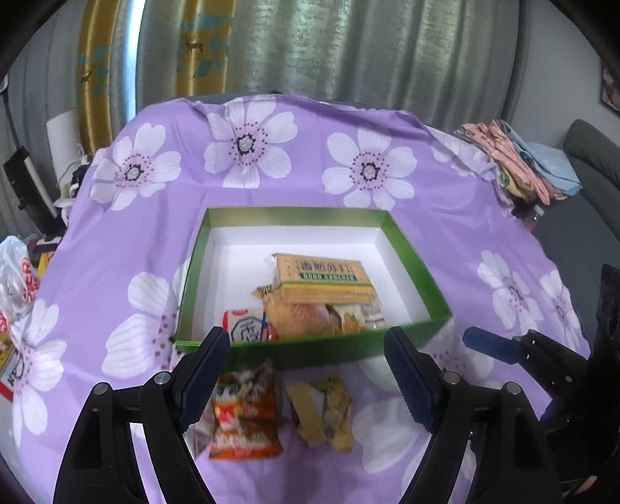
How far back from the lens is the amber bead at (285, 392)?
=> not in the image
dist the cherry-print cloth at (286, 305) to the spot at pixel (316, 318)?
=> not visible
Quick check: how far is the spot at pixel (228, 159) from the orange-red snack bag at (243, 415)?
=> around 49.6 cm
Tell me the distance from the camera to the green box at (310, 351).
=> around 19.9 cm
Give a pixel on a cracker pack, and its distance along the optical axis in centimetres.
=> (321, 279), 23.5 cm
